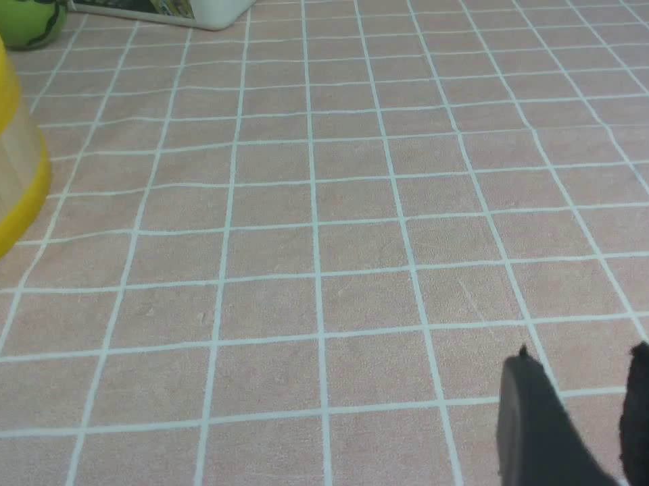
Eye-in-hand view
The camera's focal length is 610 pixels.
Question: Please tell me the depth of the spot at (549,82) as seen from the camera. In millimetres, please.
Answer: 458 mm.

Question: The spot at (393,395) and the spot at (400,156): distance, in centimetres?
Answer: 17.8 cm.

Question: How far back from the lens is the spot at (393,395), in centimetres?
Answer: 26.2 cm.

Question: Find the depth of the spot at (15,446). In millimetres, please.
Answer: 251 mm.

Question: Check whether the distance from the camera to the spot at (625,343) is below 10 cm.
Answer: No.

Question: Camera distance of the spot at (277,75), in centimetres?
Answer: 48.2 cm.

